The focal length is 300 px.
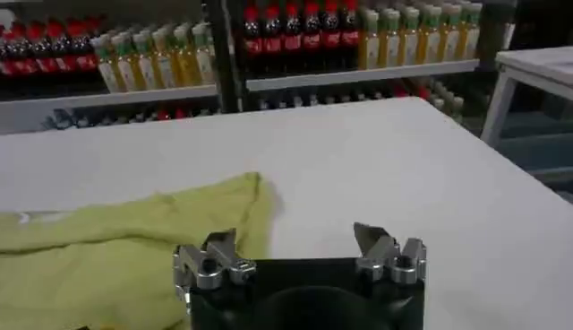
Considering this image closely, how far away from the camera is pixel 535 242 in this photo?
30.2cm

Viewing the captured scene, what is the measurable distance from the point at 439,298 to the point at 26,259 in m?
0.431

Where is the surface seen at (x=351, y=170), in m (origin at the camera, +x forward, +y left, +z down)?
(0.441, -0.091, 0.000)

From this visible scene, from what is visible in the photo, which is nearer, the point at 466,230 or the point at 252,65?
the point at 466,230

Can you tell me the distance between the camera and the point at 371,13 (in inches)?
41.05

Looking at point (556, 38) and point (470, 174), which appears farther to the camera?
point (556, 38)

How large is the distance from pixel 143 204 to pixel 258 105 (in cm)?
93.8

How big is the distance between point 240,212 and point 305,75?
83.9cm

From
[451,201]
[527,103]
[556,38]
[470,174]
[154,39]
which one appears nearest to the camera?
[451,201]

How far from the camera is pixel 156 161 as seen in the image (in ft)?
1.655

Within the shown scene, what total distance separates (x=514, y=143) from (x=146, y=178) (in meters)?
2.148

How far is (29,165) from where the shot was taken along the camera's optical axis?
527mm

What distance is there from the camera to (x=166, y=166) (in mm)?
490

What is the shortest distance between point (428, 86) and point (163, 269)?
135.2cm

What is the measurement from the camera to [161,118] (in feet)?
4.025

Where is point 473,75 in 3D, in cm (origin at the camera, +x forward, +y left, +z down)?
(123.1, -76.7, -39.7)

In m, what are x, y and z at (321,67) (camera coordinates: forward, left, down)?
(1.125, -0.121, -0.390)

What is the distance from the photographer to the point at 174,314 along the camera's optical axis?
0.857 feet

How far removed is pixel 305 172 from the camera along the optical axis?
445 millimetres

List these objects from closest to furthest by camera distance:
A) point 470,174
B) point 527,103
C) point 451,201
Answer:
1. point 451,201
2. point 470,174
3. point 527,103

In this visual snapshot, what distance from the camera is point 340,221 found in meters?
0.351

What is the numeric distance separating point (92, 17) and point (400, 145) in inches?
55.34
